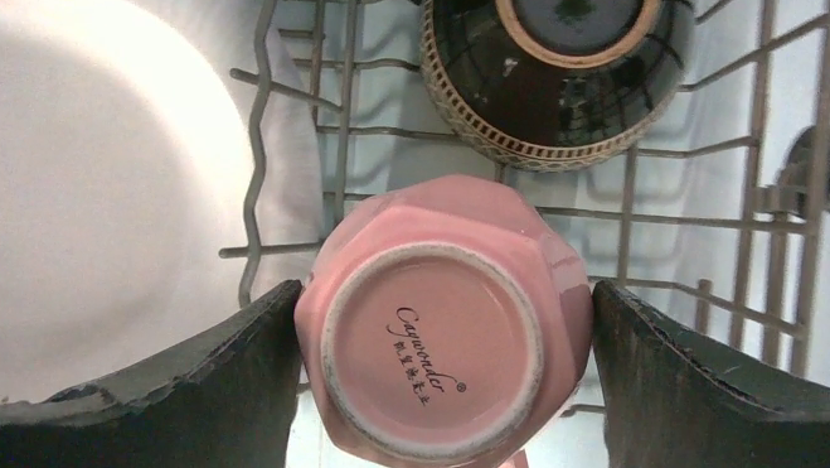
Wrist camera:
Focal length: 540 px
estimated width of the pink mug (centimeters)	6.3
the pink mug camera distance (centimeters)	11.4
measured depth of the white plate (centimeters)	15.7
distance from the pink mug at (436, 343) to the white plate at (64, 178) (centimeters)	12.5
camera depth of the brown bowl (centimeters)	18.0
